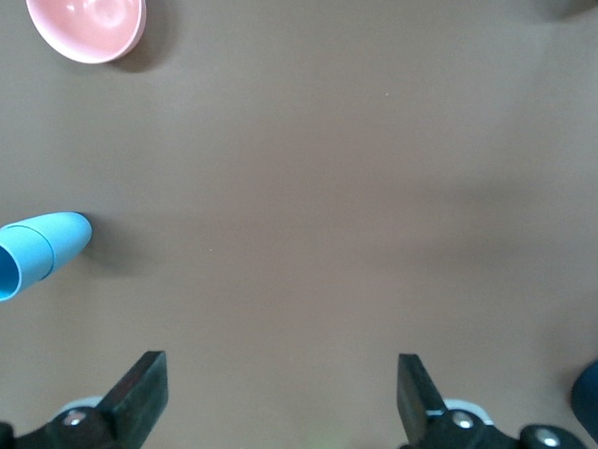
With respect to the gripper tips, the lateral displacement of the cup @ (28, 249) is 32.1 cm to the left.
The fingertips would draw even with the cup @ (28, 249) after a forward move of 29.9 cm.
